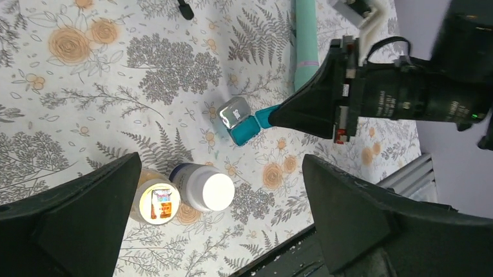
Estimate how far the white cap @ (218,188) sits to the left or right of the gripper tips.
0.4 centimeters left.
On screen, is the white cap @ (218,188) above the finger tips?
No.
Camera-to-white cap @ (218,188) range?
28.5 centimeters.
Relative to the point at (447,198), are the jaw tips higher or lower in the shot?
Higher.
